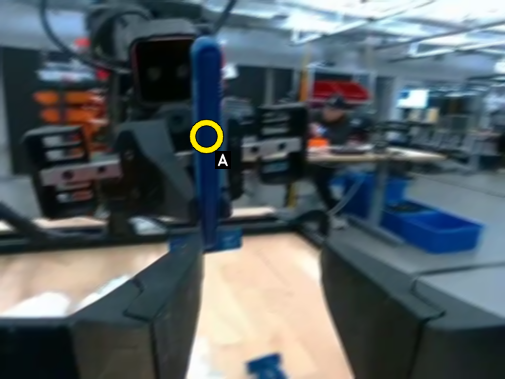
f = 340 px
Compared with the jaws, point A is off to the left.
